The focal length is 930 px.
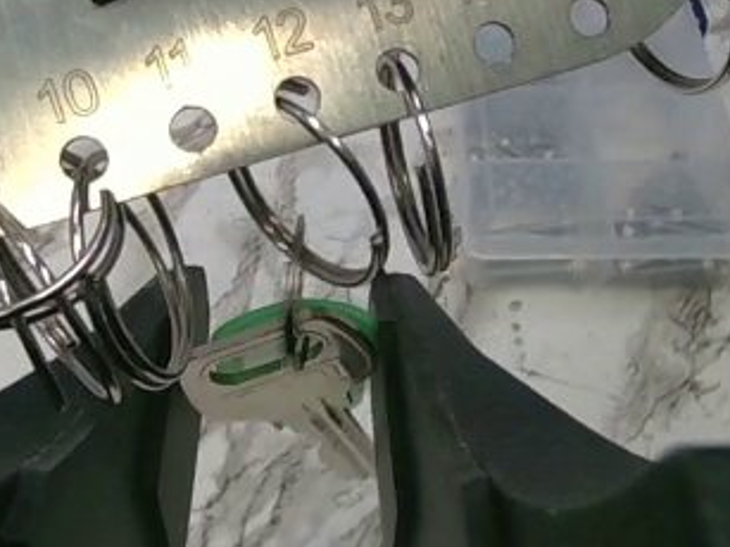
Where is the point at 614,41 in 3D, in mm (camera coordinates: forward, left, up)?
(95, -26, 24)

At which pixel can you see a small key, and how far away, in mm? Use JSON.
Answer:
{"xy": [286, 362], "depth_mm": 125}

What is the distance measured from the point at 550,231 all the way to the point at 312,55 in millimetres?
374

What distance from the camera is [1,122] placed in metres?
0.08

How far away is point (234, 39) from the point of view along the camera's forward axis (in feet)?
0.29

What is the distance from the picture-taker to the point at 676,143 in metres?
0.48

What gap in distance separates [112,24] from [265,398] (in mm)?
59

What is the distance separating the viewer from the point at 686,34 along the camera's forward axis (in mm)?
510

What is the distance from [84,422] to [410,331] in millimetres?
43

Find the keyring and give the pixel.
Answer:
(326, 281)

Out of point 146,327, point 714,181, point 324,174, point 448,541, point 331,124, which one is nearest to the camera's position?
point 448,541

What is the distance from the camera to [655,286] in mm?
455

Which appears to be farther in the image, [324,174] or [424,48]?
[324,174]

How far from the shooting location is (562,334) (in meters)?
0.44

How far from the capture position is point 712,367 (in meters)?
0.43

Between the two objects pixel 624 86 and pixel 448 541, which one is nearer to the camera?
pixel 448 541

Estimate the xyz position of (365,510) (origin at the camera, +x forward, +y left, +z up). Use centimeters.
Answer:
(39.7, 0.0, -9.7)

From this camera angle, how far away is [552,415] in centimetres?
9.1

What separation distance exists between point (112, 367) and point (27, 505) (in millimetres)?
33
